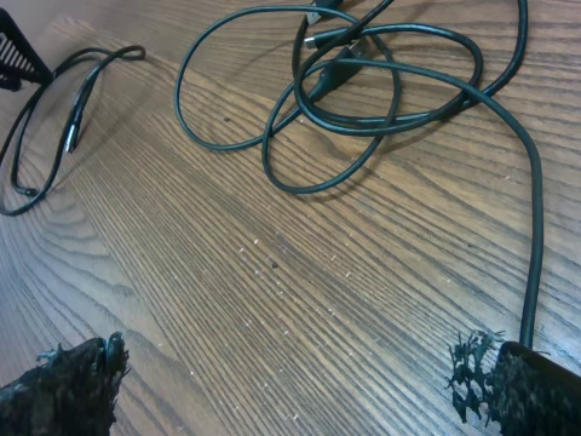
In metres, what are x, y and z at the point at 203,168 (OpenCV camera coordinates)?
(-0.063, -0.036, 0.293)

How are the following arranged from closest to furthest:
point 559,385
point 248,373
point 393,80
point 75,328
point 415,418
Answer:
1. point 559,385
2. point 415,418
3. point 248,373
4. point 393,80
5. point 75,328

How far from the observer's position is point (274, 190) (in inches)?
9.76

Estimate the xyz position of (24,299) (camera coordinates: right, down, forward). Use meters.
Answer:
(-0.220, 0.068, 0.336)

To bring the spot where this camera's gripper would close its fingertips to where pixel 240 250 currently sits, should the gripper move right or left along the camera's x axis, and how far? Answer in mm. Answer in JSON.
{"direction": "left", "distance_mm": 35}

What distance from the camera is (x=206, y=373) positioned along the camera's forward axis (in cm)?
21.3

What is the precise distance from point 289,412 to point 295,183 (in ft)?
0.414

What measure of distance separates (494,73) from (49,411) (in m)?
0.232

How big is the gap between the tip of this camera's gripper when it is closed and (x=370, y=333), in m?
0.090

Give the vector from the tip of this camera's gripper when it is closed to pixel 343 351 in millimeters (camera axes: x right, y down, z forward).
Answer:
(20, 27, 85)

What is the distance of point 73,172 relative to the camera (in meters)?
0.396

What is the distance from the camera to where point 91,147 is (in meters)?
0.402

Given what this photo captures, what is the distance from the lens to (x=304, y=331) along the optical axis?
19.4 centimetres

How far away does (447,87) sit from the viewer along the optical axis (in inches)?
8.50

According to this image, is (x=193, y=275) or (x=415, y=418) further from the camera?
(x=193, y=275)

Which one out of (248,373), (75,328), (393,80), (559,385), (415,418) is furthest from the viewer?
(75,328)

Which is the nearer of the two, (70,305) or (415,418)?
(415,418)

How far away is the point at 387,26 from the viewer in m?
0.247

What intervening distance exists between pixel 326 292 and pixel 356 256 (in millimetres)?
24

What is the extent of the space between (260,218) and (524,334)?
0.152 m

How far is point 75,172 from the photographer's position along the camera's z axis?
39.3cm

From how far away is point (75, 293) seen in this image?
30.4 cm

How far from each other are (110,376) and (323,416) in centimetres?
11.1

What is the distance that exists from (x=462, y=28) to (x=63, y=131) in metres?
0.409

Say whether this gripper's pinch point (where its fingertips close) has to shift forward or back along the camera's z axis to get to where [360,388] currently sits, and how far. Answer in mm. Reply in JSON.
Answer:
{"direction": "forward", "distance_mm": 74}

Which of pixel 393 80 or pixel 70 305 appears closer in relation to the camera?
pixel 393 80

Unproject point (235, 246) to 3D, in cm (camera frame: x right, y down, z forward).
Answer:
(-3.3, 1.7, 24.3)
